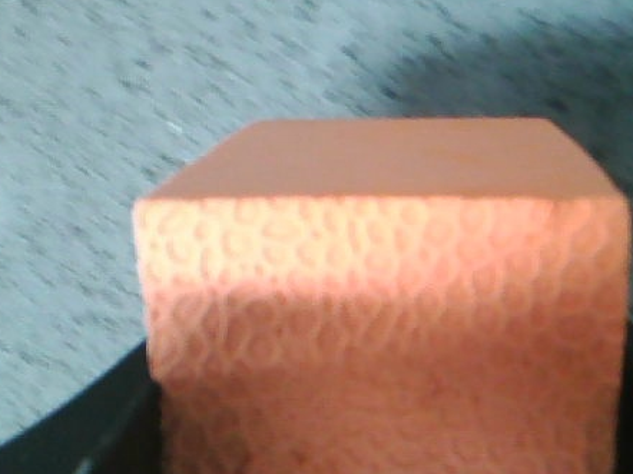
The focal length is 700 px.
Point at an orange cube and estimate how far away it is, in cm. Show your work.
Location: (385, 300)
Edge pixels: (148, 315), (625, 315)
Span in the image = 625 - 148 = 477 px
Real span ≈ 5.9 cm
Depth = focal length · real span / span in the image = 700 · 5.9 / 477 = 8.7 cm
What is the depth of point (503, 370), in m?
0.087
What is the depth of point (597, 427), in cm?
7.4
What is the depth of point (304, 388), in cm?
8.9
